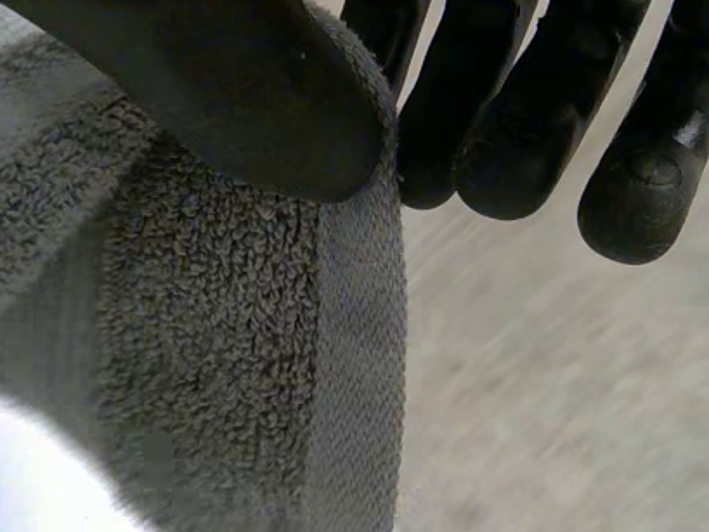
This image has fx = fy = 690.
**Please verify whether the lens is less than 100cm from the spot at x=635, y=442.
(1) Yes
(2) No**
1

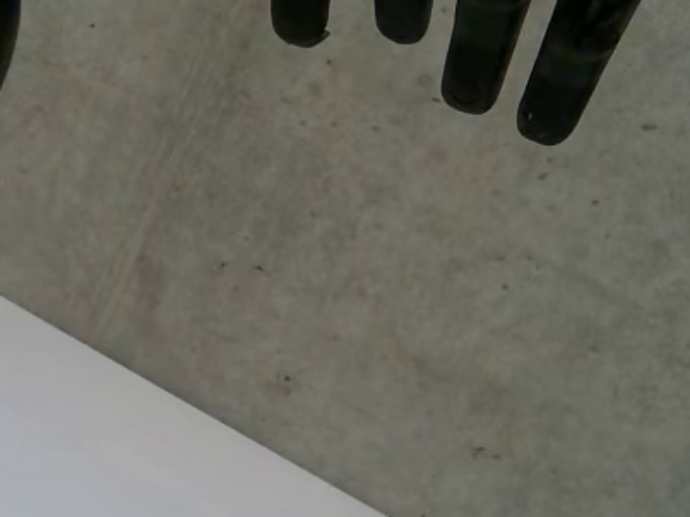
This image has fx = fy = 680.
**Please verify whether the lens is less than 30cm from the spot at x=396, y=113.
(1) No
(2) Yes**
1

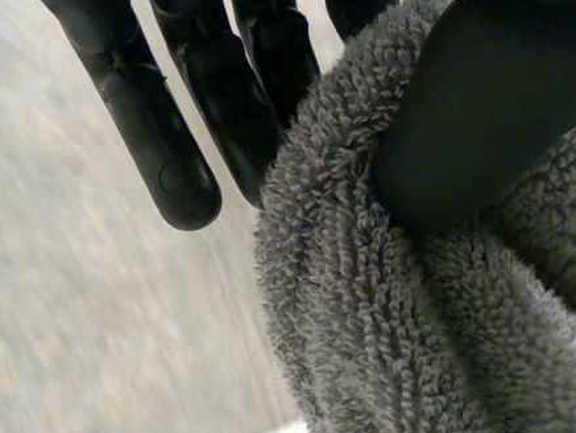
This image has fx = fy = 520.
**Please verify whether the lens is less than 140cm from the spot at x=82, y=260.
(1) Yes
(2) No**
1

